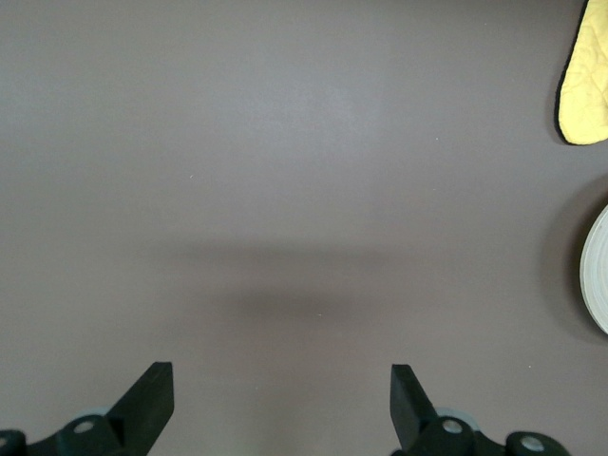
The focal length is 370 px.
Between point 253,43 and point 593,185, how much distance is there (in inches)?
21.90

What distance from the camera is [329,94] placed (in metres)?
0.53

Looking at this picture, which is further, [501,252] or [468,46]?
[501,252]

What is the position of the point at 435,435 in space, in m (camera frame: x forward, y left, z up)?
(0.101, -0.036, -0.056)

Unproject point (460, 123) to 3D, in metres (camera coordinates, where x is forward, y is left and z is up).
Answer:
(0.543, -0.228, 0.161)

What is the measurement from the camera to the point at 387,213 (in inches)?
22.12

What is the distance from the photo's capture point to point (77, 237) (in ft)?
1.83

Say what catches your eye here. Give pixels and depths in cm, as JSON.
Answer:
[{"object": "mitt", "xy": [585, 85], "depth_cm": 52.7}]

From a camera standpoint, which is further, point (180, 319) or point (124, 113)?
point (180, 319)

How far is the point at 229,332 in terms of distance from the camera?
58.6cm

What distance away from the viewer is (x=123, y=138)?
1.757 ft

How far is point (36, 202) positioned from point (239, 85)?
353 mm

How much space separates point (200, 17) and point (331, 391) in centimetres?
60.4

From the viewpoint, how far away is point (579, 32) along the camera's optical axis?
0.52m

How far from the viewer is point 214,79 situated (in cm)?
52.5

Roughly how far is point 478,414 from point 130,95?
2.468 ft

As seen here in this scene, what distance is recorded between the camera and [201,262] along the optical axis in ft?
1.86
